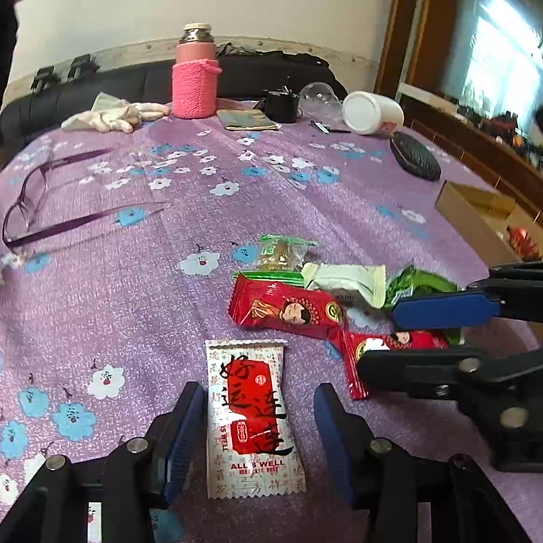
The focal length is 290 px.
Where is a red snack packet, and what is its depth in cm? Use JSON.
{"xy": [273, 305], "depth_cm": 14.6}
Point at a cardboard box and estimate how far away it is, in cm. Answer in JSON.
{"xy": [462, 207], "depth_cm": 23.6}
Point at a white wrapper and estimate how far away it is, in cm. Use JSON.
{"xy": [252, 452], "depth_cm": 10.9}
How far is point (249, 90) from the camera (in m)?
1.08
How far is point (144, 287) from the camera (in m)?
0.17
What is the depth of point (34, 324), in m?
0.14
